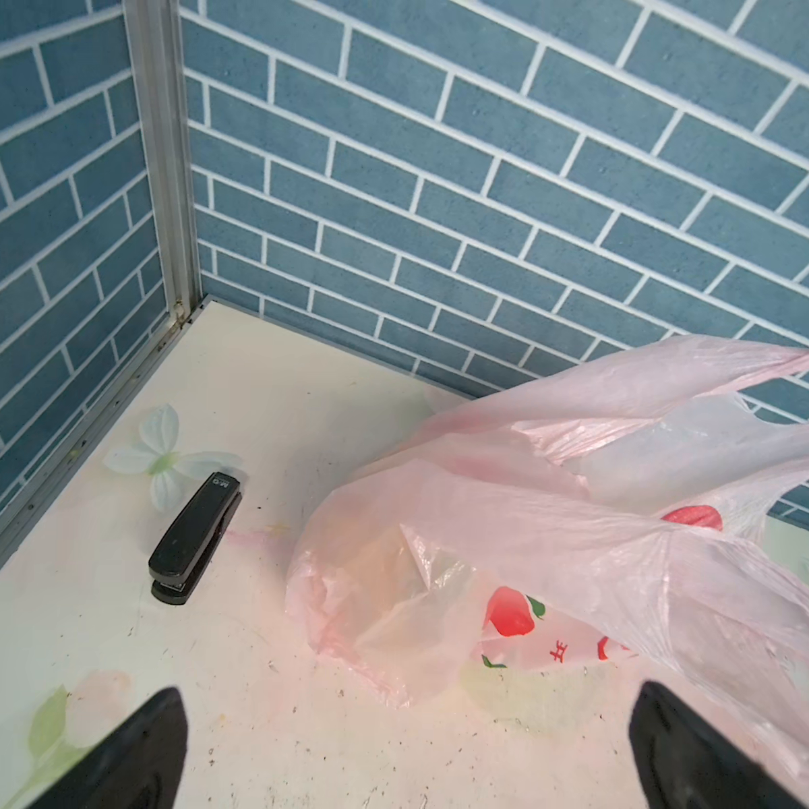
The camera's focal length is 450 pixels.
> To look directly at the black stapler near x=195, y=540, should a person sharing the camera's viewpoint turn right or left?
left
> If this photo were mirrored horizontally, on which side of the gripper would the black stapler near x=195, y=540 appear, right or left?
right
